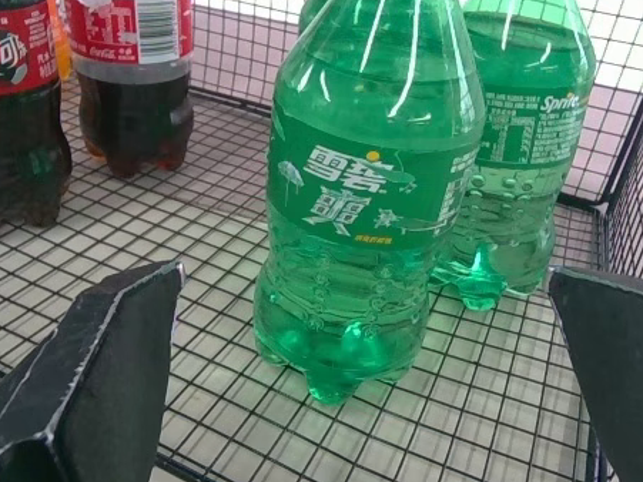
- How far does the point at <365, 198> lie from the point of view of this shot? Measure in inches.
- 6.1 in
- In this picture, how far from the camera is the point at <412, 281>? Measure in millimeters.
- 181 mm
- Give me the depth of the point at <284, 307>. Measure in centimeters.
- 19.4 cm
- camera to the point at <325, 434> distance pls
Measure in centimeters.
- 19.6 cm
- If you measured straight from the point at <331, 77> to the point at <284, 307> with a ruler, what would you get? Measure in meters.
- 0.082 m
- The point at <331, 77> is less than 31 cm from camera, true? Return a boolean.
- true
